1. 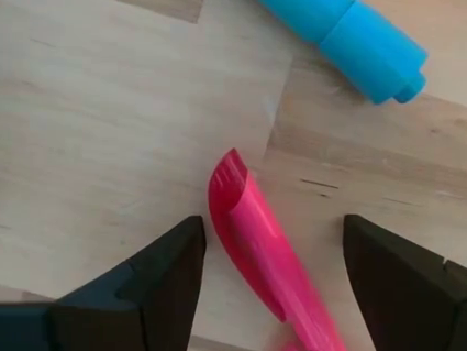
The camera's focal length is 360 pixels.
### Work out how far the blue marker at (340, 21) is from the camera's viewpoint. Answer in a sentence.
In this image, the depth of the blue marker at (340, 21) is roughly 82 mm.

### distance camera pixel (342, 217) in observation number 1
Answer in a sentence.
The image puts pixel (342, 217) in observation number 1 at a depth of 103 mm.

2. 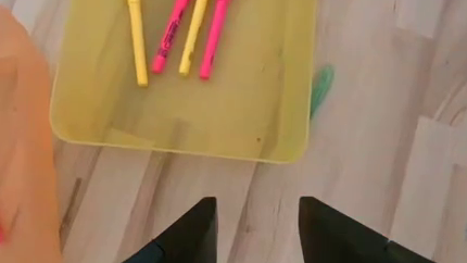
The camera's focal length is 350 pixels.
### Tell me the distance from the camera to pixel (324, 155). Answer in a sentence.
Relative to the camera, pixel (324, 155) sits at a depth of 330 mm.

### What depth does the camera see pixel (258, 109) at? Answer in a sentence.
Relative to the camera, pixel (258, 109) sits at a depth of 330 mm.

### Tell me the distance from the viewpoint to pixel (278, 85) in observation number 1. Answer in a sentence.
The z-distance from the camera to pixel (278, 85) in observation number 1 is 98 mm.

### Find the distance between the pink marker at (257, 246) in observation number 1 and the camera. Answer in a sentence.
The image puts the pink marker at (257, 246) in observation number 1 at a depth of 97 mm.

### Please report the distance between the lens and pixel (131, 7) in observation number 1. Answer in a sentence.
The camera's distance to pixel (131, 7) in observation number 1 comes out to 97 mm.

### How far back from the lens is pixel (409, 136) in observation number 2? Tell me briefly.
The depth of pixel (409, 136) in observation number 2 is 342 mm.

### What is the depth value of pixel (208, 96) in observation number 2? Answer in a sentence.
The distance from the camera to pixel (208, 96) in observation number 2 is 327 mm.

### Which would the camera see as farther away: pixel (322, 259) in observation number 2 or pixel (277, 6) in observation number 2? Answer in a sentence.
Looking at pixel (322, 259) in observation number 2 and pixel (277, 6) in observation number 2, the one further back is pixel (277, 6) in observation number 2.

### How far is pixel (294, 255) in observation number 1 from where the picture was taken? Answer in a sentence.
The estimated depth of pixel (294, 255) in observation number 1 from the camera is 102 mm.

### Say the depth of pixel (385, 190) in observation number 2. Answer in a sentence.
Seen from the camera, pixel (385, 190) in observation number 2 lies at a depth of 331 mm.

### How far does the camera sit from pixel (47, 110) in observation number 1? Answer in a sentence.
Pixel (47, 110) in observation number 1 lies at roughly 101 mm from the camera.

